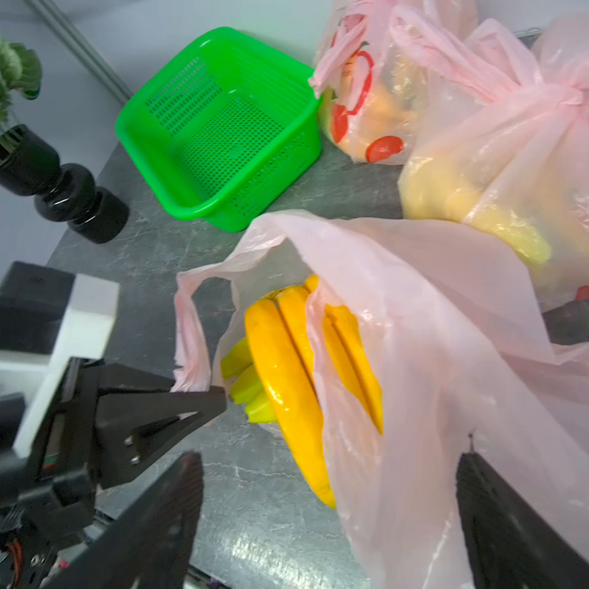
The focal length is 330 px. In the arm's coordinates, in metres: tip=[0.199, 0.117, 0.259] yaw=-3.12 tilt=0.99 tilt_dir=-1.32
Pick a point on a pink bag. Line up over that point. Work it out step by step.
Pink bag: pixel (371, 84)
Going straight down, the gripper lands at: (417, 475)
Gap right in the picture ≈ 0.003 m
Gap up in the picture ≈ 0.373 m
Picture right, in the arm's axes = (cos(yaw), sin(yaw)) = (cos(-3.12), sin(-3.12)) = (-1.000, -0.022)
Picture up, in the arm's axes = (-sin(yaw), cos(yaw)) = (0.022, -1.000)
Move = gap right · picture right + gap up · picture up = 0.003 · (-1.000, -0.022) + 0.373 · (0.022, -1.000) = (0.005, -0.373) m
Target = tip + move = (0.199, 0.117) + (0.005, -0.373) = (0.204, -0.256) m
Length of the move = √(0.005² + (-0.373)²) = 0.373 m
Lined up already (within 0.02 m)? 0.373 ≥ 0.02, so no
